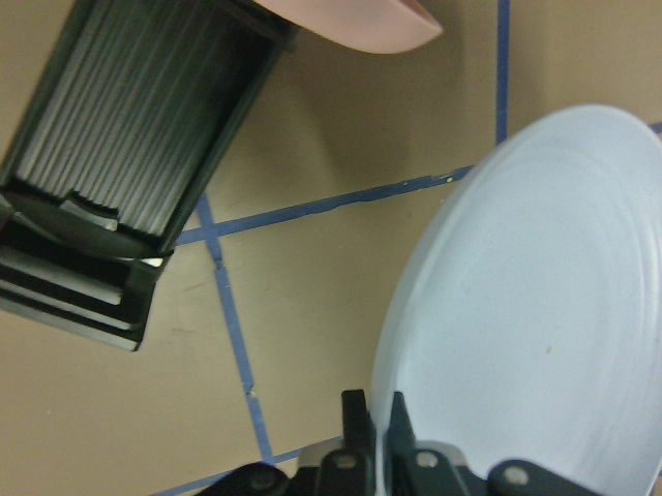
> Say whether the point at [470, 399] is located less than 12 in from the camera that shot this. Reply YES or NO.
YES.
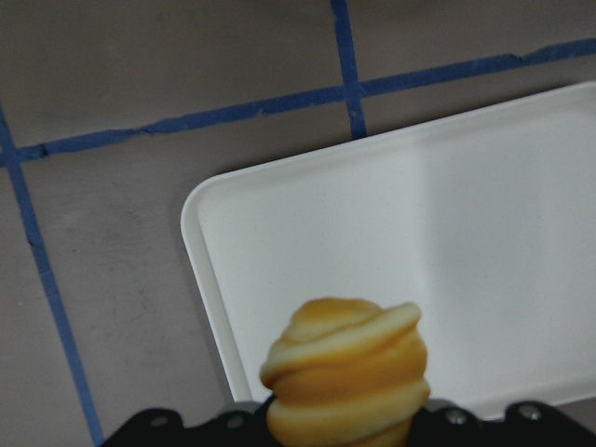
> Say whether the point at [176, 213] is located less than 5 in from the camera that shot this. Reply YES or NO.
NO.
